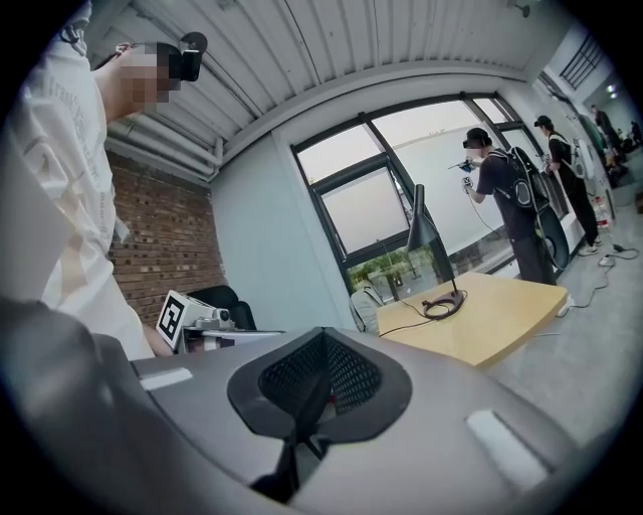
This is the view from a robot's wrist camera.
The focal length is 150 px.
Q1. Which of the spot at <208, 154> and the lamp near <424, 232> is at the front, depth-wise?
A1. lamp near <424, 232>

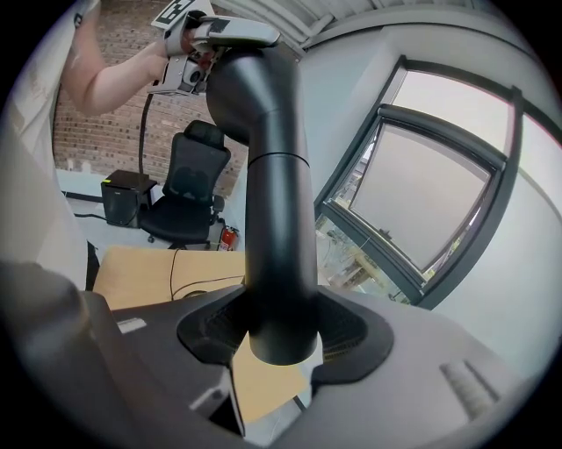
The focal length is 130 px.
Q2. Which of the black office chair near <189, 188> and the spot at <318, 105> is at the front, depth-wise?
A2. spot at <318, 105>

